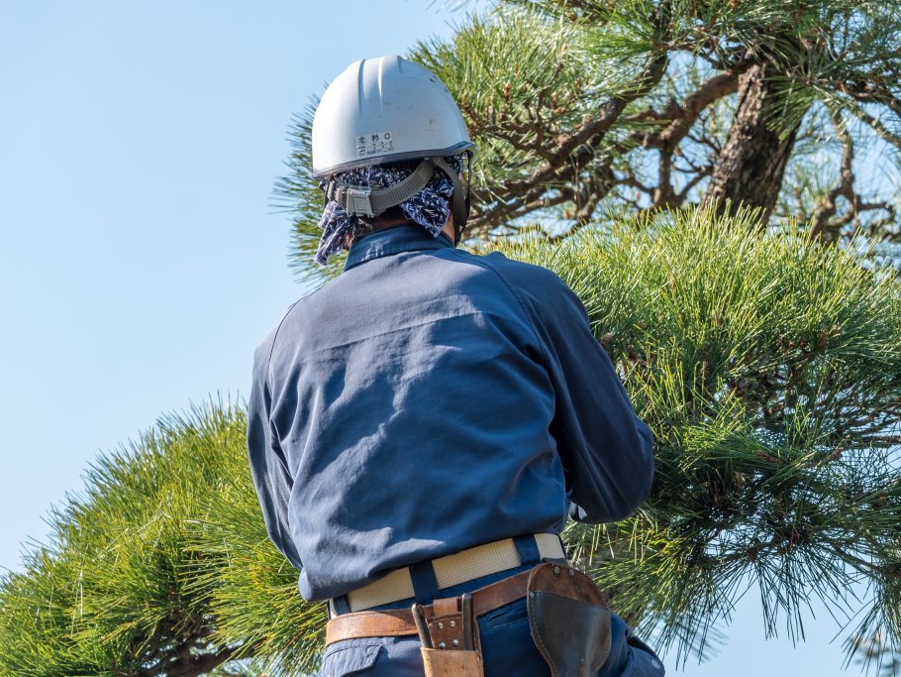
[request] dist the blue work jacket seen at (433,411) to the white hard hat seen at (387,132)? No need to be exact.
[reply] 0.5 m
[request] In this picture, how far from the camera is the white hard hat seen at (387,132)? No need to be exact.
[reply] 3.0 m
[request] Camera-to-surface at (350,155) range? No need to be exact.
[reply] 3.0 m
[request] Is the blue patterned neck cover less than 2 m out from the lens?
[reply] no
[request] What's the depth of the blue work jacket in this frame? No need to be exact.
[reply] 2.7 m
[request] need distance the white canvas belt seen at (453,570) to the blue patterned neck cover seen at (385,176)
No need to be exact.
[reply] 0.7 m
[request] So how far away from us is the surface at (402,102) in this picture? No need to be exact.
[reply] 3.0 m
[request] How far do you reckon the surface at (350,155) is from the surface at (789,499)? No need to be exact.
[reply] 0.9 m
